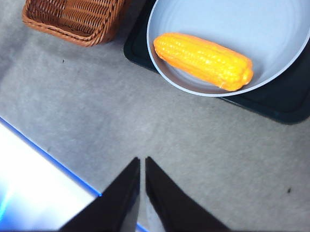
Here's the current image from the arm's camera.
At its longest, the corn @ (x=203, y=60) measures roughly thirteen centimetres.
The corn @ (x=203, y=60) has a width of five centimetres.
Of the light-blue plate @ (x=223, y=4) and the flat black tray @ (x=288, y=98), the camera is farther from the light-blue plate.
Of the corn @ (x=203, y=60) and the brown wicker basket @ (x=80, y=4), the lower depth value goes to the corn.
